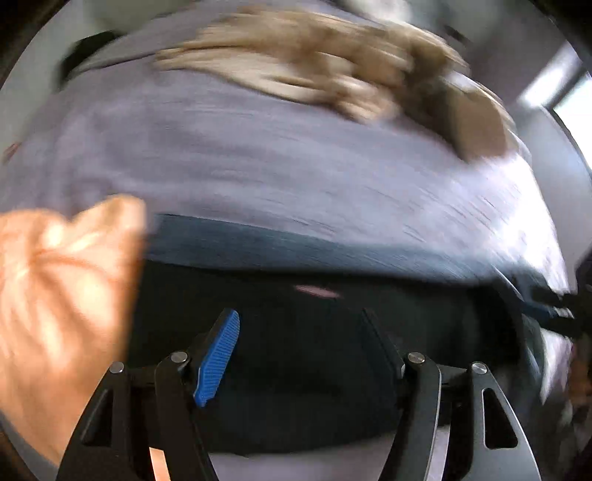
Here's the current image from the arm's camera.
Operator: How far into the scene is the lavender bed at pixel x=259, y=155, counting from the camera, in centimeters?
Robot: 23.2
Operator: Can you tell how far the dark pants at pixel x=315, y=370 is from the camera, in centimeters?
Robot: 15.9
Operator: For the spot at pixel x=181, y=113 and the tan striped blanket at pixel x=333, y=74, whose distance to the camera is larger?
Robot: tan striped blanket at pixel x=333, y=74
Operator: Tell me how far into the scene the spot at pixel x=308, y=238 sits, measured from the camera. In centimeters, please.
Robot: 21.2
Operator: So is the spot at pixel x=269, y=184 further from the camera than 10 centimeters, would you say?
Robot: Yes.
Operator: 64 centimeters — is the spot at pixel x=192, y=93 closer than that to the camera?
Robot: Yes.
